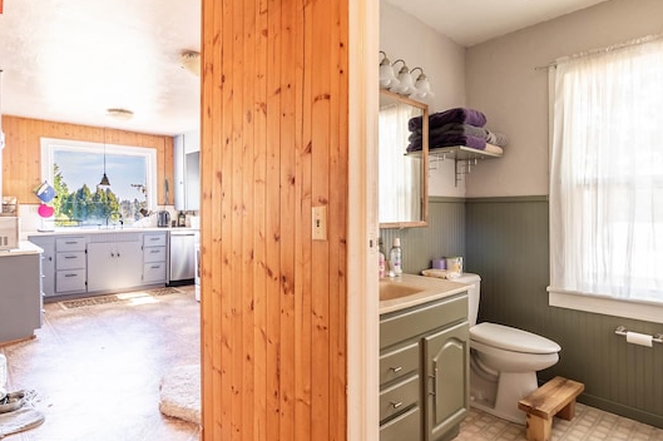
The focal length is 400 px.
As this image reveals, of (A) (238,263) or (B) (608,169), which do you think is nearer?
(A) (238,263)

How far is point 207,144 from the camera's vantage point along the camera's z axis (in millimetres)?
1897

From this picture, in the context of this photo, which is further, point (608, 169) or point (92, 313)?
point (92, 313)

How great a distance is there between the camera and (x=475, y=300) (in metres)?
2.85

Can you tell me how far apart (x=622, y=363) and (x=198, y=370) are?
2727 mm

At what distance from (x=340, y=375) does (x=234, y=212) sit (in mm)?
831

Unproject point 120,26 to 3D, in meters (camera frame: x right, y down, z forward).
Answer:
(-1.46, -1.33, 2.69)

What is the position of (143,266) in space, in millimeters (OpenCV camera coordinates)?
(-2786, 679, 5694)

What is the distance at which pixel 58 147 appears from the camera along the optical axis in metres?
5.42

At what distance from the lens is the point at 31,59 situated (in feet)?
10.3

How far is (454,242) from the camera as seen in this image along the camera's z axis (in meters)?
3.08

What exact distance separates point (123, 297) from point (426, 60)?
4792 mm

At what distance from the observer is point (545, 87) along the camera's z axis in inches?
111

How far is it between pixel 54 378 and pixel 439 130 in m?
3.15

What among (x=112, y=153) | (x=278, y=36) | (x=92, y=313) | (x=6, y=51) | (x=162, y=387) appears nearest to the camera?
(x=278, y=36)

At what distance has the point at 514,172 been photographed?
2977 millimetres

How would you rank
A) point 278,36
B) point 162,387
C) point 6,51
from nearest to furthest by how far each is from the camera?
point 278,36 → point 162,387 → point 6,51

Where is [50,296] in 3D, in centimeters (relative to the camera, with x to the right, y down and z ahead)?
(-364, 98, 490)

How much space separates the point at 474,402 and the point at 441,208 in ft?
4.32

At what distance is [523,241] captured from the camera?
2934 mm

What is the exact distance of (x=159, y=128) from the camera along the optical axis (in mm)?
5989

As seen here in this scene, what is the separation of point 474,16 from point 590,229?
157cm

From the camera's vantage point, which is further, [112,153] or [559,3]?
[112,153]
